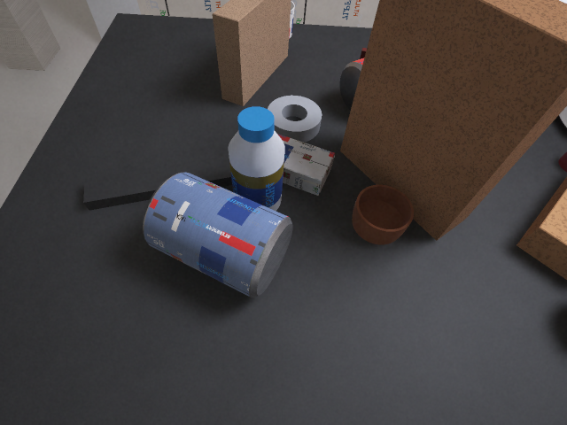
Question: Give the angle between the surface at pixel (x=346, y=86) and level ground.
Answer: 90°

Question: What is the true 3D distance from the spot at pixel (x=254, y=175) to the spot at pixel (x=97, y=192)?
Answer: 17.0 centimetres

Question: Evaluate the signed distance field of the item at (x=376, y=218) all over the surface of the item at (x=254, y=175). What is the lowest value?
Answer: 7.5 centimetres

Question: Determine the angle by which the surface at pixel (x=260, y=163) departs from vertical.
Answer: 30°

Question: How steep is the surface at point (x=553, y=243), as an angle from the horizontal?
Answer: 89°

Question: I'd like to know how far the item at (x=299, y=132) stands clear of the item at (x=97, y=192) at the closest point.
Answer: 7.1 centimetres

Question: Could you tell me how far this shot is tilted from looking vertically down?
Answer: 35°

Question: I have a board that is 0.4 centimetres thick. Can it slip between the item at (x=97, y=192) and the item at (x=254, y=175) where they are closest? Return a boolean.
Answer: true

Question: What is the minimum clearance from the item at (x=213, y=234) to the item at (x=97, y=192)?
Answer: 2.3 centimetres

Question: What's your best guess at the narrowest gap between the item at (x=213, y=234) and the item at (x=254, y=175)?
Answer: 1.0 centimetres

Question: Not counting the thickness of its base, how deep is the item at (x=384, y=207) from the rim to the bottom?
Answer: 2.2 centimetres

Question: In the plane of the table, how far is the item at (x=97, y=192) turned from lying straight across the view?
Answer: 15°

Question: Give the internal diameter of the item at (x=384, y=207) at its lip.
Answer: 5.2 centimetres

